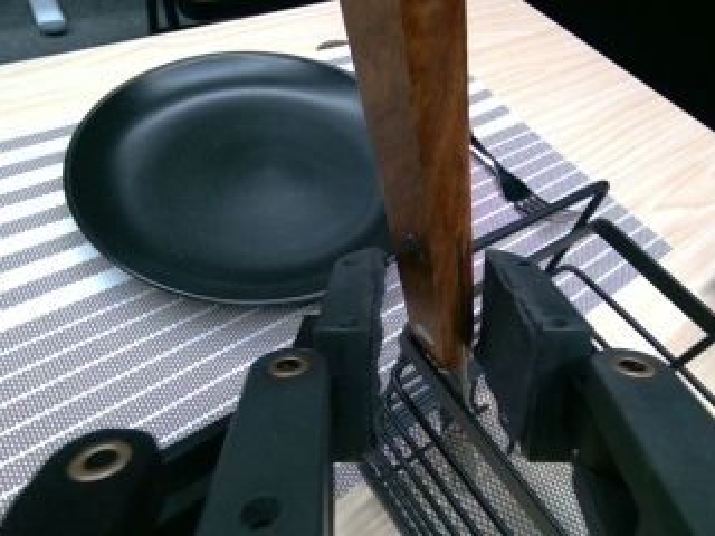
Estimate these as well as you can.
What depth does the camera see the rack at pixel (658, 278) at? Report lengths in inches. Its depth is about 5.3 in.
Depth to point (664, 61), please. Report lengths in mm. It's 585 mm away.
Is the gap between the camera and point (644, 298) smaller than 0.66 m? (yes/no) yes
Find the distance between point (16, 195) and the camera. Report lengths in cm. 28.9 cm.
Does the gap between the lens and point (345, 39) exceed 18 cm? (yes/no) yes
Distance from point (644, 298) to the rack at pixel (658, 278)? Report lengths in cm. ~18.3 cm
